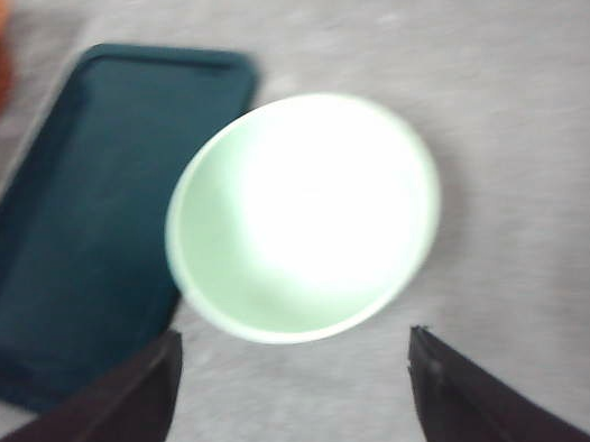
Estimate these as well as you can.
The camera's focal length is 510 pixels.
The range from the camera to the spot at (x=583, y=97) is 0.308 meters.
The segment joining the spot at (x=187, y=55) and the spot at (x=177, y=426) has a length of 0.261 meters.
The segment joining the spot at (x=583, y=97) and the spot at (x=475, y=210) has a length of 0.098 meters.
